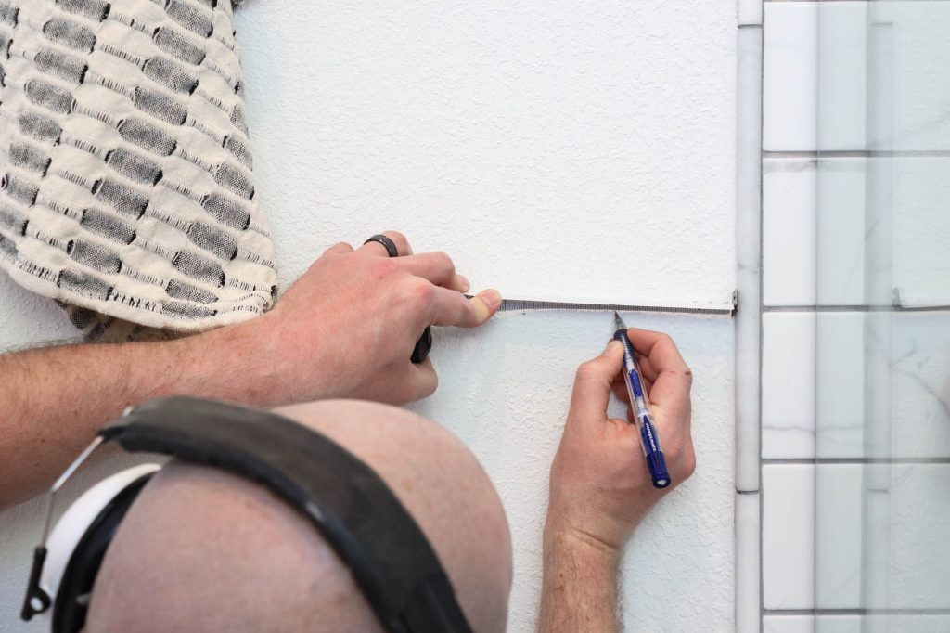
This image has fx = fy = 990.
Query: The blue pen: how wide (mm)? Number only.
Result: 11
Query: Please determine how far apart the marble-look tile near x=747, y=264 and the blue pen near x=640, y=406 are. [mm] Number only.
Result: 130
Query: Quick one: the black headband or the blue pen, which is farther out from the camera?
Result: blue pen
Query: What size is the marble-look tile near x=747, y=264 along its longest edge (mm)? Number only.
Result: 324
